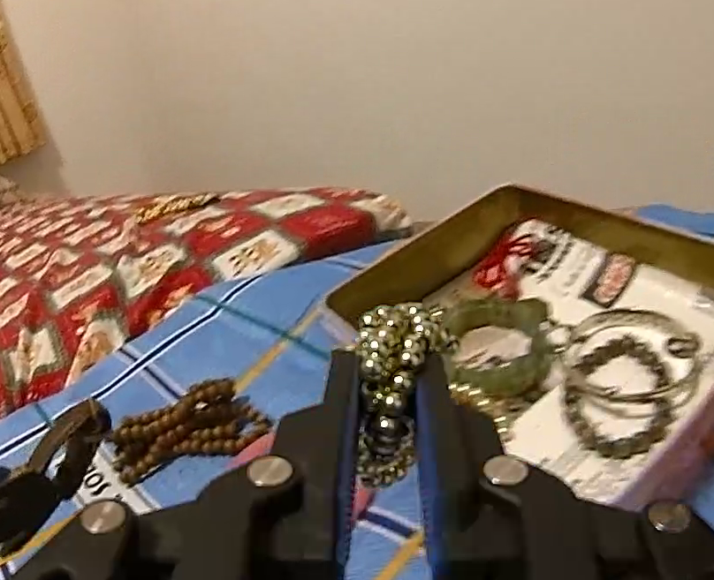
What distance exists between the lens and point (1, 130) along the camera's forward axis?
5.674ft

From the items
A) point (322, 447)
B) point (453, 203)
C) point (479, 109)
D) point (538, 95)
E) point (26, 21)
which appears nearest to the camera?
point (322, 447)

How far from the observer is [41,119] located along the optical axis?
195.1 centimetres

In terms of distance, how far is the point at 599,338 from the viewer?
10.07 inches

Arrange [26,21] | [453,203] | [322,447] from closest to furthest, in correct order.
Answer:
[322,447]
[453,203]
[26,21]

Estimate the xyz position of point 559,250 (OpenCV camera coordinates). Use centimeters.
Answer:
(12.3, -2.2, 31.2)

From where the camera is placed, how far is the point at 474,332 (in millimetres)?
296

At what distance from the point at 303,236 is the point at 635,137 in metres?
0.966

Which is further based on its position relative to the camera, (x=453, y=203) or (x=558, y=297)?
(x=453, y=203)

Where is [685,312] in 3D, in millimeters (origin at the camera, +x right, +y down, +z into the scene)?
(165, 15, 238)

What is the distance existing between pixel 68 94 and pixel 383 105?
1.452m

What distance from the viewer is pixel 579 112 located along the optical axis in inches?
45.96

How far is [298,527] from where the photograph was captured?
0.075 metres

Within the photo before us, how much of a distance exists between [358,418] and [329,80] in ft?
5.032

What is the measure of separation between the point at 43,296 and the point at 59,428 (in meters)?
0.434

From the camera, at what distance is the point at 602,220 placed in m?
0.276

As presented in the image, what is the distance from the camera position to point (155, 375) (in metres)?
0.341

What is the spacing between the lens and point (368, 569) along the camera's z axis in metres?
0.194

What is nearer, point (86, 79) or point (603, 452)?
point (603, 452)

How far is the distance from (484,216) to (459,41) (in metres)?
1.071

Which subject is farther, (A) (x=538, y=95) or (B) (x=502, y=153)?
(B) (x=502, y=153)

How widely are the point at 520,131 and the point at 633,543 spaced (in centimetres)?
134.2

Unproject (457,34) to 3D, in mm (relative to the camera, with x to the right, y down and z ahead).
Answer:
(247, -628, 1217)
